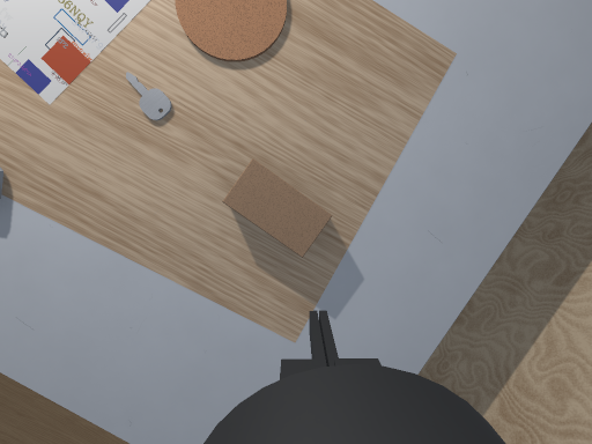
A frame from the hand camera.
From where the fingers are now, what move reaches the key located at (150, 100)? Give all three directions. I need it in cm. About 14.2 cm left, 14.4 cm up and 13.7 cm forward.
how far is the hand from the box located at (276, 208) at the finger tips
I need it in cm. Looks like 12.7 cm.
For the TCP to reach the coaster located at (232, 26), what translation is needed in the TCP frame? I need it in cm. Estimate: 6.7 cm left, 20.9 cm up and 14.3 cm forward.
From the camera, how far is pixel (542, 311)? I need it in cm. About 36.2 cm from the camera.
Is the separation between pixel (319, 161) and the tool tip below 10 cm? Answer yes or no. no
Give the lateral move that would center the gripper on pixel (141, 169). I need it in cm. 15.4 cm left to line up with pixel (141, 169).
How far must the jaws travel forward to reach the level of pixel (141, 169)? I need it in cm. 13.6 cm along the approach axis.
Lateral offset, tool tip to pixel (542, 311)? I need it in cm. Approximately 30.5 cm right.
